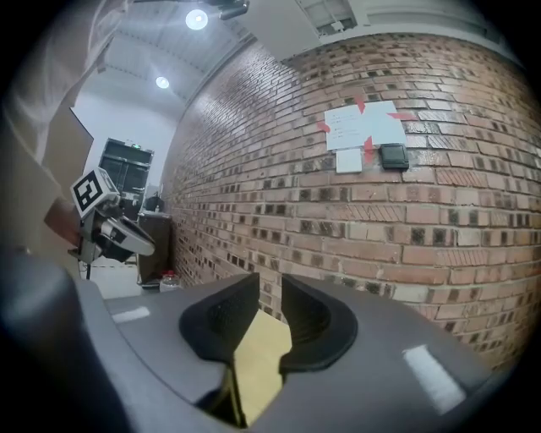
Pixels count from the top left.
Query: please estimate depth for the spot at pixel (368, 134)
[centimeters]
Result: 35.3 cm
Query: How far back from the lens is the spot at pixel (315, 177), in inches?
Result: 18.4 in
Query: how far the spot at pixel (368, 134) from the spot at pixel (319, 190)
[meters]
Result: 0.289 m
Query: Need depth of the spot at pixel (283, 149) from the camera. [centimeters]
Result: 57.8 cm
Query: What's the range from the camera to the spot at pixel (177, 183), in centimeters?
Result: 175.7 cm
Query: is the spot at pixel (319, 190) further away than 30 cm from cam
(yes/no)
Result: yes
